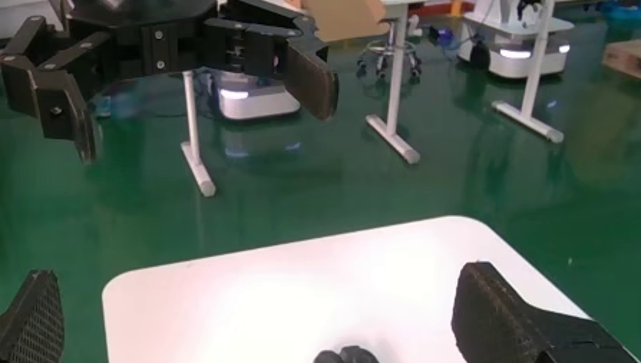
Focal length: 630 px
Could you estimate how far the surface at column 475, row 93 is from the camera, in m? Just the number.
3.715
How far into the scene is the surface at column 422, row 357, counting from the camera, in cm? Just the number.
73.6
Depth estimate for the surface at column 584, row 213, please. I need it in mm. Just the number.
2538
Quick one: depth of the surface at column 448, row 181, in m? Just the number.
2.760
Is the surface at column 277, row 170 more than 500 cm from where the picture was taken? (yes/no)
no
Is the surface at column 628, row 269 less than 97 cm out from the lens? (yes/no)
no
